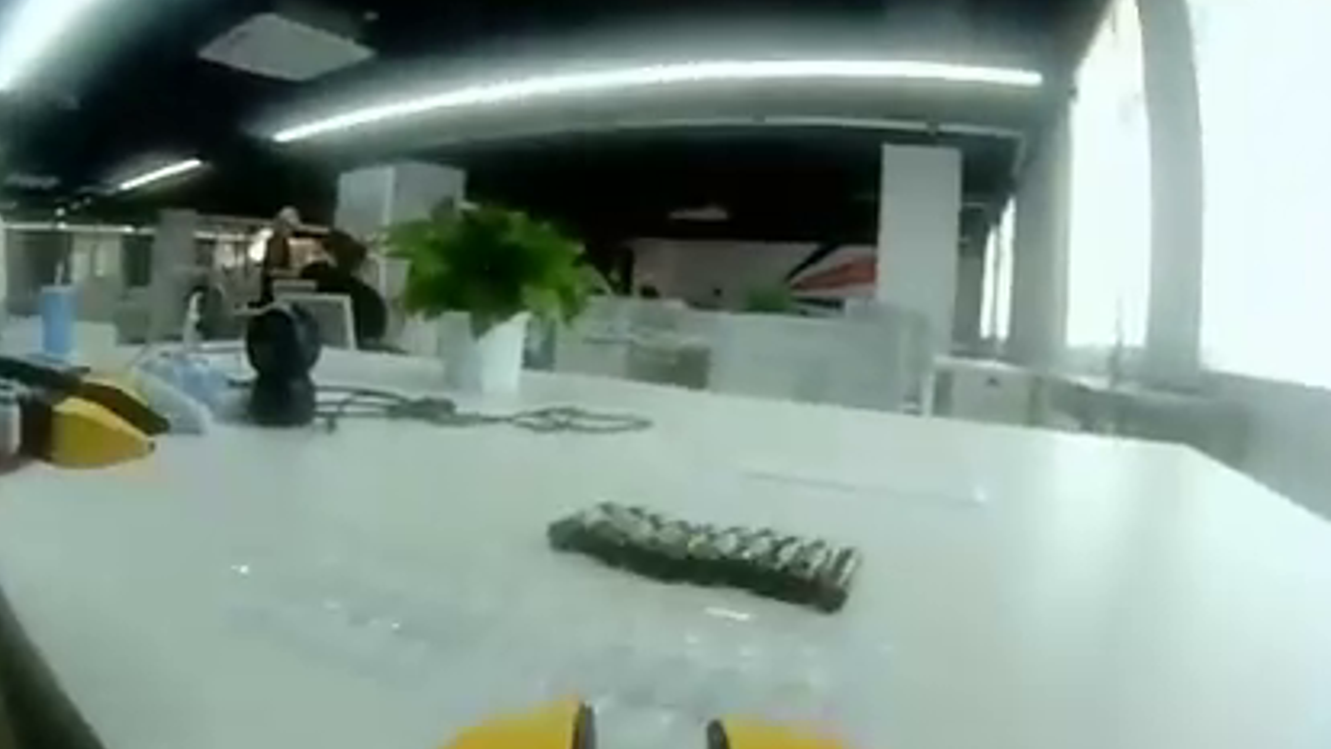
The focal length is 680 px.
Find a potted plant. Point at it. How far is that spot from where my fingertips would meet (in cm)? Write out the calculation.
Where the fingertips would meet: at (725, 658), depth ~ 12.8 cm
Potted plant: at (490, 268), depth ~ 101.2 cm
Ahead = object depth - fingertip depth = 101.2 - 12.8 = 88.4 cm
Right of the fingertips ~ -28.6 cm
Down from the fingertips ~ -23.1 cm
Total distance = sqrt(ahead**2 + right**2 + down**2) = sqrt(88.4**2 + (-28.6)**2 + (-23.1)**2) = 95.7 cm
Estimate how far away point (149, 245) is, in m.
4.78
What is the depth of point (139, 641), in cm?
21.1
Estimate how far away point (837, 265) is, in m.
5.43
